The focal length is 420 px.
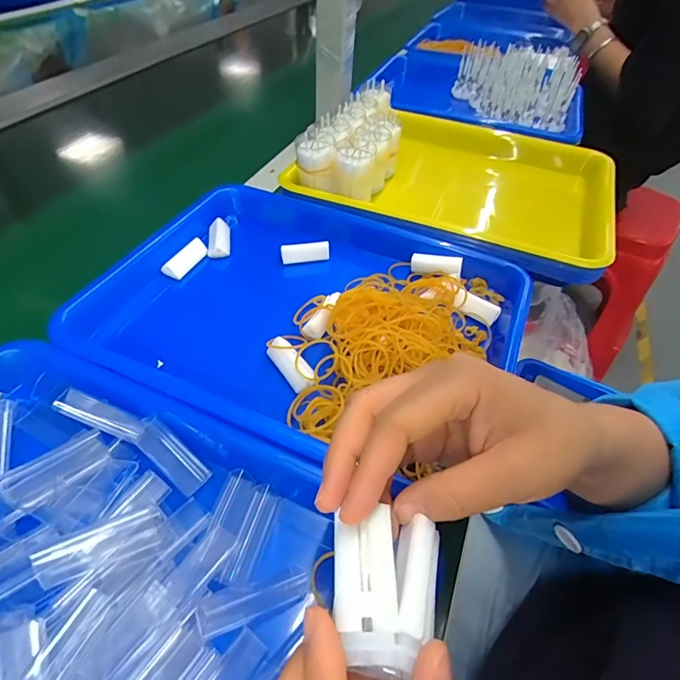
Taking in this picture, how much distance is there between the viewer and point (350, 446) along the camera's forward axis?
0.613 ft

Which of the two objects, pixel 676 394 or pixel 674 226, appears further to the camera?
pixel 674 226

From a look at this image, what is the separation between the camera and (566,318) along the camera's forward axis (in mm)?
947

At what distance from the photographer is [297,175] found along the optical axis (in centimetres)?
43.5

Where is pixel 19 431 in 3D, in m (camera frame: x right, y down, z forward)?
(-0.213, 0.061, 0.281)

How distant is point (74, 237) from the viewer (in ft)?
3.893

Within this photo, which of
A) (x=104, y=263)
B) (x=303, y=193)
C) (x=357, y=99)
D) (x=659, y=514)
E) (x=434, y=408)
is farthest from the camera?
(x=104, y=263)

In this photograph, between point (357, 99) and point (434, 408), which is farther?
point (357, 99)

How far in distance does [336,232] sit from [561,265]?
20.8cm

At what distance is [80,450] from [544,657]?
322 millimetres

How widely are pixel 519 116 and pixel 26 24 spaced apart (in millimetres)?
1177

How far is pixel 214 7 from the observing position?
1576mm

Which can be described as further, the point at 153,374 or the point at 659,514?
the point at 153,374

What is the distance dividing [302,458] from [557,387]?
1.730 ft

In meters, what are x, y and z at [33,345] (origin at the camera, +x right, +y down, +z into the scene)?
(-0.218, 0.004, 0.301)

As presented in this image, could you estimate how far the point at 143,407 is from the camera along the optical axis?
0.280 m

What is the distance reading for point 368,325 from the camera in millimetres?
311

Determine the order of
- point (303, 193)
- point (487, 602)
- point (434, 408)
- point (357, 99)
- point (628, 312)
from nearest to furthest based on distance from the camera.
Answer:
1. point (434, 408)
2. point (487, 602)
3. point (303, 193)
4. point (357, 99)
5. point (628, 312)

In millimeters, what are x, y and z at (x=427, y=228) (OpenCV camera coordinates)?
(82, -104, 396)

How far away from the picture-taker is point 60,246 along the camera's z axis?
1159 mm

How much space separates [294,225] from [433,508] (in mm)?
325

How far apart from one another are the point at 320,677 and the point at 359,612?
0.024 meters

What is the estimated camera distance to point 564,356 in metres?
1.137
